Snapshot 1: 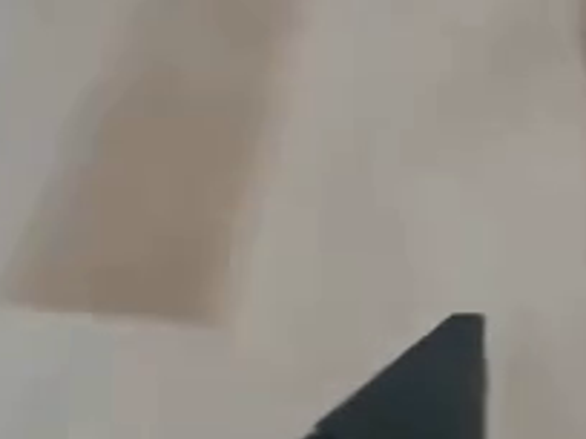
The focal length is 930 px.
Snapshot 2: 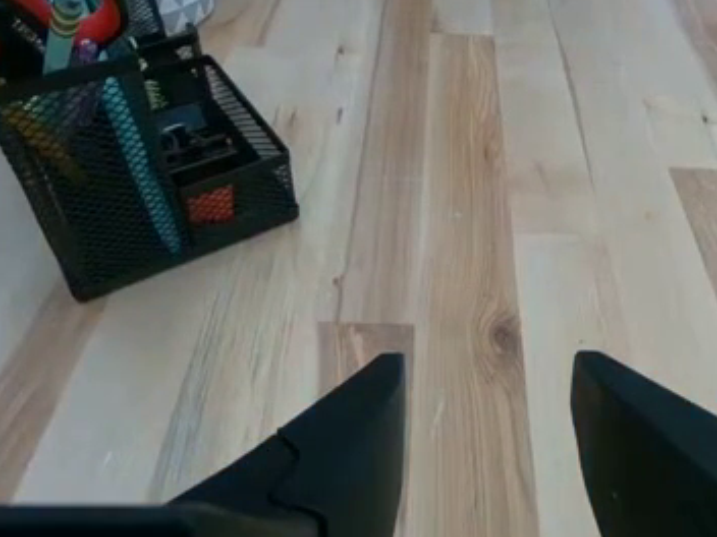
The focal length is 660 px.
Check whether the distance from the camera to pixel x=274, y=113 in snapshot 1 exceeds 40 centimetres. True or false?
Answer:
False
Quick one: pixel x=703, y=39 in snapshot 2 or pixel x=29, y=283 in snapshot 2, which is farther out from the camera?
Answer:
That's pixel x=703, y=39 in snapshot 2.
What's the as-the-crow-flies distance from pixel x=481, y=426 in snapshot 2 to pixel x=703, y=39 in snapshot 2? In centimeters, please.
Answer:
~35.8 centimetres
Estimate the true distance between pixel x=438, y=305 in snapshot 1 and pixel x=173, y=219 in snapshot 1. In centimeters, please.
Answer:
6.6 centimetres
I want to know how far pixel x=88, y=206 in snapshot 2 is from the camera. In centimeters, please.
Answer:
Roughly 27.2 centimetres from the viewpoint.
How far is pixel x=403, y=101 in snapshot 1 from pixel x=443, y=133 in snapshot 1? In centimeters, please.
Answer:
Estimated: 1.6 centimetres.
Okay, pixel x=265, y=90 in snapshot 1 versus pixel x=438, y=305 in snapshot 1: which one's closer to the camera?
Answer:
The closer one is pixel x=438, y=305 in snapshot 1.
